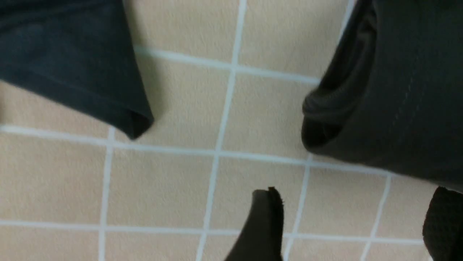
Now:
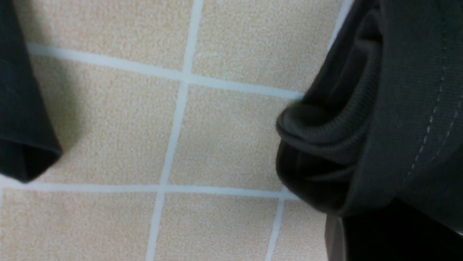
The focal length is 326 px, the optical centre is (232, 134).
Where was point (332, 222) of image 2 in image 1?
on the gripper
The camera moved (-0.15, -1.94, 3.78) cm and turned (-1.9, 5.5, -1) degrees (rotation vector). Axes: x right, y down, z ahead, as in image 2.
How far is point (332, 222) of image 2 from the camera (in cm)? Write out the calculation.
In image 1: it moves with the camera, so can't triangulate
Depth ~ 11.0 cm
